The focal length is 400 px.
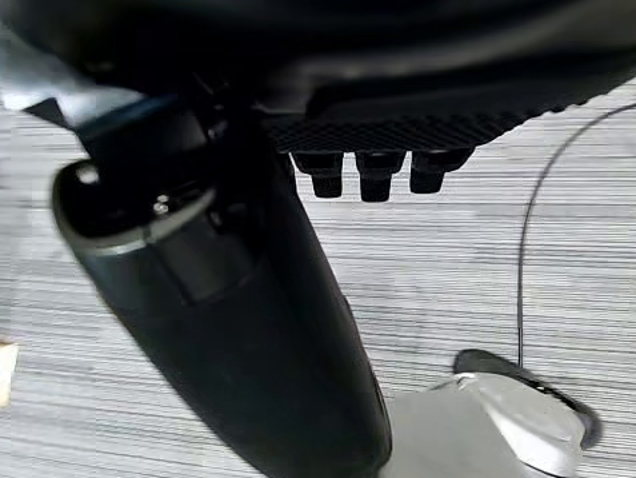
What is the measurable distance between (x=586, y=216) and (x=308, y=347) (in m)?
0.664

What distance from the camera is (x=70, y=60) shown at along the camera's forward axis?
0.053 m

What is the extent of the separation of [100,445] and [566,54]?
81.5 cm

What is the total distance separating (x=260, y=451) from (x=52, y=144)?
1.016 metres

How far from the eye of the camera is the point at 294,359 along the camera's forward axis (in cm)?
6.7

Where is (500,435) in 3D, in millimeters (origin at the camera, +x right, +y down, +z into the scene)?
(86, 93, 177)

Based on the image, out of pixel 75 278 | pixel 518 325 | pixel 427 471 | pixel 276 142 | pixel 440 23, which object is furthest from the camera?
pixel 75 278

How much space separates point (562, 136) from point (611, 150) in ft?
0.246

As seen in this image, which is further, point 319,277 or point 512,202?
point 512,202

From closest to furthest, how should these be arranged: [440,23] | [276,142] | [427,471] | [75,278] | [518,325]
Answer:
[440,23], [276,142], [427,471], [518,325], [75,278]

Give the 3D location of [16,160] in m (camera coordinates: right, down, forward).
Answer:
(-0.628, -0.159, 0.918)

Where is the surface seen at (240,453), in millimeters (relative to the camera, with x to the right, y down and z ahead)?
(-15, 43, 78)

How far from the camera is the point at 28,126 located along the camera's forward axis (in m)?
0.943

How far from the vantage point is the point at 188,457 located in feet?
2.066

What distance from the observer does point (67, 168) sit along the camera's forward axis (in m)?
0.062

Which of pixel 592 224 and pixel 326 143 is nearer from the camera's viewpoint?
pixel 326 143

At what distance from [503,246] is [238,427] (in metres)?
0.611

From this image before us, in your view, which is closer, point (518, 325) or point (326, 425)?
point (326, 425)

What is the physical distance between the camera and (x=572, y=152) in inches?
24.50

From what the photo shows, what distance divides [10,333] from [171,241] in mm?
924

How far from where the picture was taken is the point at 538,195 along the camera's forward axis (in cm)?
61.5

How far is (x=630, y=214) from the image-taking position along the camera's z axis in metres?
0.573

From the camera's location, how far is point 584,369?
0.525m
